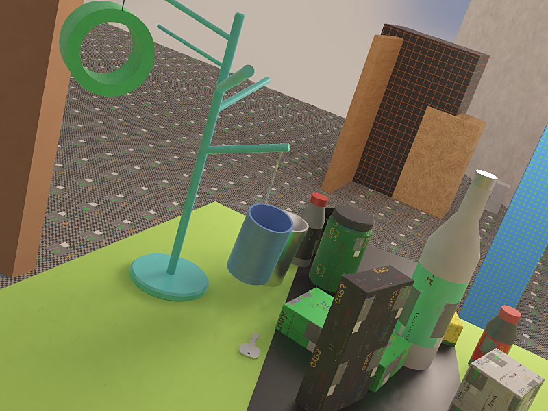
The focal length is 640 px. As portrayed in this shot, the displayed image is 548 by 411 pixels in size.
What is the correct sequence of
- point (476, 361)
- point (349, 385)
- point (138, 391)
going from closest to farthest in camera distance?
1. point (138, 391)
2. point (349, 385)
3. point (476, 361)

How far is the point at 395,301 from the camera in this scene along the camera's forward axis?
76.3cm

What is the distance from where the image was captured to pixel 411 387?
0.893 m

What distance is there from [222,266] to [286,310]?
18.5cm

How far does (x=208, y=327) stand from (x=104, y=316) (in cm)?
14.1

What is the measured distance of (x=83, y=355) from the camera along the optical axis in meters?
0.751

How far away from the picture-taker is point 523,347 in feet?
8.303

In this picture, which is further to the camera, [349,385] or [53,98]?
[53,98]

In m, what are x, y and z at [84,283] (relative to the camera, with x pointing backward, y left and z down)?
(-0.892, 0.264, 0.109)

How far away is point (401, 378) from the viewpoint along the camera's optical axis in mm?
906

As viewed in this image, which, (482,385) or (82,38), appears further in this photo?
(482,385)

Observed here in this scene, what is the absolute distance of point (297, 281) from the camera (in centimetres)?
108.8

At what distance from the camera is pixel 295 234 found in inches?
39.38

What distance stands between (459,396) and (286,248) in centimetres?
33.5

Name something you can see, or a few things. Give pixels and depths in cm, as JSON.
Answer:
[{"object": "key", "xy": [250, 349], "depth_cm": 85.8}, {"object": "jar", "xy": [340, 247], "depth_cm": 104.6}, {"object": "bottle", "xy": [314, 230], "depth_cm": 111.8}, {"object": "box", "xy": [353, 338], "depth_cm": 73.1}]

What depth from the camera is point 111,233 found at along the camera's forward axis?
2390 mm

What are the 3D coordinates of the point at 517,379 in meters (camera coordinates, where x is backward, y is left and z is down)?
(-0.826, -0.315, 0.224)

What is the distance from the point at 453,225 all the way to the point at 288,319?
0.874 ft
